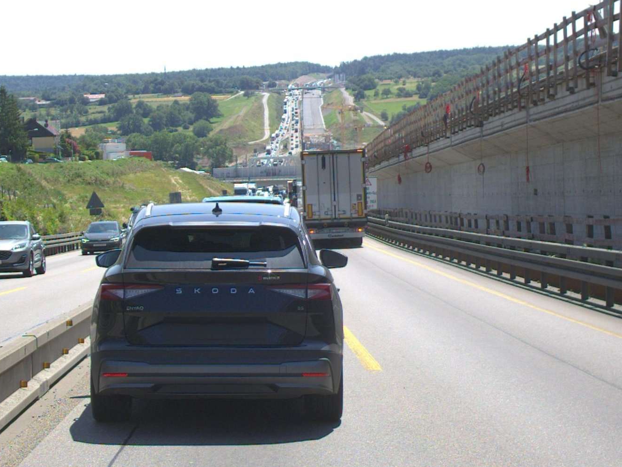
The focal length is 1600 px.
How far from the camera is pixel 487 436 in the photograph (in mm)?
11133

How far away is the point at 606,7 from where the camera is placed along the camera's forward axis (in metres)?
37.3

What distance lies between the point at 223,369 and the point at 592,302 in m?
17.5

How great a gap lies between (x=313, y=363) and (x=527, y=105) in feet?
129

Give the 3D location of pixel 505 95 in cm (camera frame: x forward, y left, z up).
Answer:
(5456, -657, 463)

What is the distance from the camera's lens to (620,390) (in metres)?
14.0

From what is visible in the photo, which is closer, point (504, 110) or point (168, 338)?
point (168, 338)

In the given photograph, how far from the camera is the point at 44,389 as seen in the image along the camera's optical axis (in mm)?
12879

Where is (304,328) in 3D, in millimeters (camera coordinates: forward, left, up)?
(10556, 44, -621)

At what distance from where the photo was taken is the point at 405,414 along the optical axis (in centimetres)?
1227

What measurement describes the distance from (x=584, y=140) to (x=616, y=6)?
9.84 metres

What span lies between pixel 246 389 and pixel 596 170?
1406 inches

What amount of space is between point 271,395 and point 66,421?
6.30 ft

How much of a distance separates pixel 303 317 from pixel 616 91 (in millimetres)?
27703

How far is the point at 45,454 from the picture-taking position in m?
10.3

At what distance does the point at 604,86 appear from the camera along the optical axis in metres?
37.9

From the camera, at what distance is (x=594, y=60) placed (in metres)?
39.1

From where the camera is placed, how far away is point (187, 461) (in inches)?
393

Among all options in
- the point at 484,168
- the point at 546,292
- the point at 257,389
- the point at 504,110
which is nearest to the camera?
the point at 257,389

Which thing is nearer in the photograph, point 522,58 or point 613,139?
point 613,139

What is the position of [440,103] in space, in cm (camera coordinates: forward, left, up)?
(7674, -617, 614)

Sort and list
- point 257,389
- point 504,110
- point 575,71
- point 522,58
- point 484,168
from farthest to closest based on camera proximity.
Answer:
point 484,168
point 504,110
point 522,58
point 575,71
point 257,389
